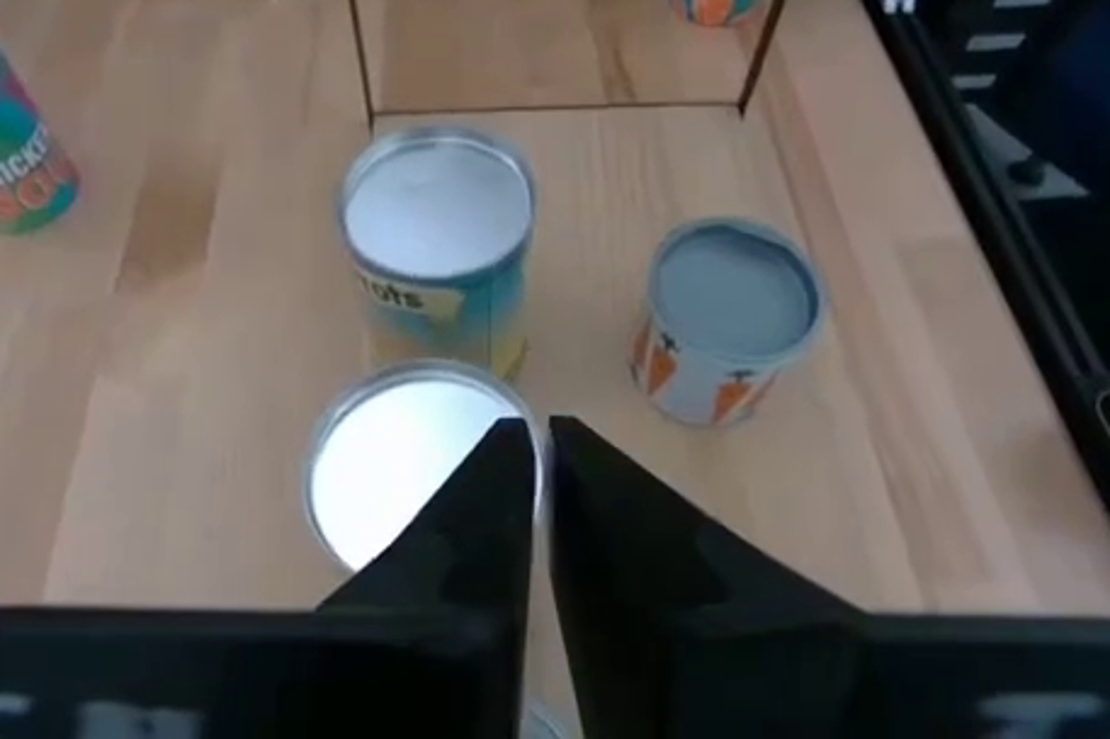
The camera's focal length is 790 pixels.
<question>Give me the longest visible dimension of the silver-topped can at column 734, row 297.</question>
<answer>84 mm.</answer>
<question>I'm wondering whether the silver-topped can at column 734, row 297 is less wide than 30 mm.</question>
<answer>No.</answer>
<question>How far does the camera sit from the silver-topped can at column 734, row 297?</question>
<answer>299 mm.</answer>
